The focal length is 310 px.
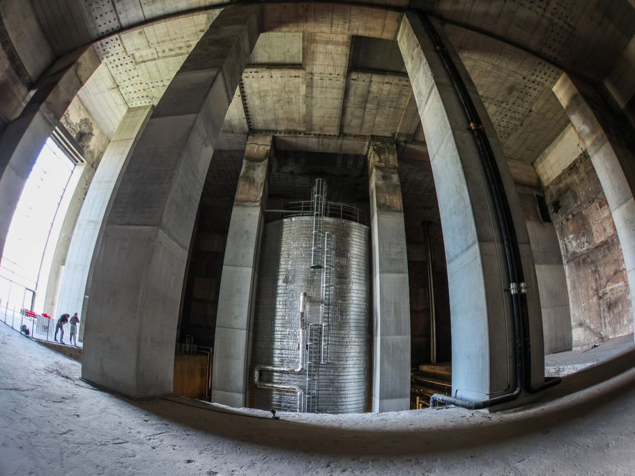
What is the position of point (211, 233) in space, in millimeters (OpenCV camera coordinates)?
(-6008, -276, 18009)

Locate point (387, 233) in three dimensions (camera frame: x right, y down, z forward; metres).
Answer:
(2.56, -0.15, 11.28)

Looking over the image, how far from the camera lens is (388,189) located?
1207cm

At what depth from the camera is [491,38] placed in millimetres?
8547

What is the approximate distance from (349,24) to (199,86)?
4813mm

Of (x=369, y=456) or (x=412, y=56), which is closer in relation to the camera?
(x=369, y=456)

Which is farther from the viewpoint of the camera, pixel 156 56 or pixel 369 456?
pixel 156 56

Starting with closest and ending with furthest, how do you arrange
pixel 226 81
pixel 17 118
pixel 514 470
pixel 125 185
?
pixel 514 470
pixel 125 185
pixel 226 81
pixel 17 118

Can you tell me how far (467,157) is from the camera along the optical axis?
5.53 m

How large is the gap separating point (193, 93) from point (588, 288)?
1361cm

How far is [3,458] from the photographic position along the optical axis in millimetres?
2012

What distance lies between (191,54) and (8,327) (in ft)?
20.0

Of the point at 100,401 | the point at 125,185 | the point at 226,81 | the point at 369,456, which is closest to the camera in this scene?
the point at 369,456

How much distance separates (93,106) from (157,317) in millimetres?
10646

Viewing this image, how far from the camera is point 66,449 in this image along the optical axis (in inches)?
90.4

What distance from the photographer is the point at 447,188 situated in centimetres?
576

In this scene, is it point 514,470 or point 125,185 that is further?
point 125,185

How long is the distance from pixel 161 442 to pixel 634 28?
13.1m

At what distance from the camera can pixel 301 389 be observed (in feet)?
33.7

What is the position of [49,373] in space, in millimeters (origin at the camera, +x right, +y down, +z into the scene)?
(-3138, 1594, 3777)

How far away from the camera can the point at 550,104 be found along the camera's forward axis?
1023 centimetres

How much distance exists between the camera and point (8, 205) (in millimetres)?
7673

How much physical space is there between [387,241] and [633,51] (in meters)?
8.46
